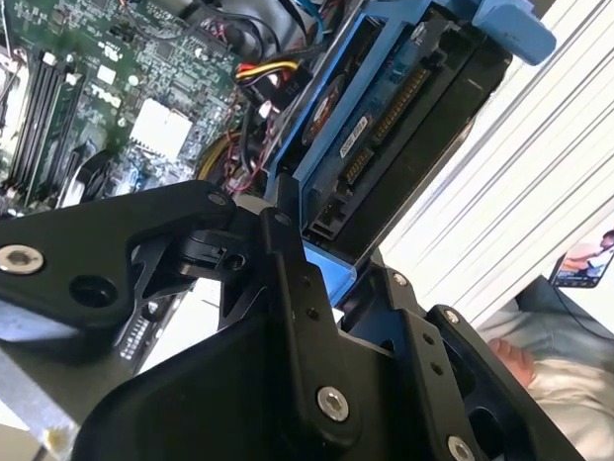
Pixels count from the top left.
### What depth does the camera see the point at (74, 208) at? (in centimeters) No need to be exact.
About 8 cm

### What's farther from the viewpoint: the point at (533, 386) or the point at (185, 374)?
The point at (533, 386)

### How far is the point at (176, 246) from me, looking through this camera? (in centimeters) No need to be exact.
About 10 cm

### The point at (124, 64) is how far from the camera? (in centimeters) No need to be exact.
About 33 cm

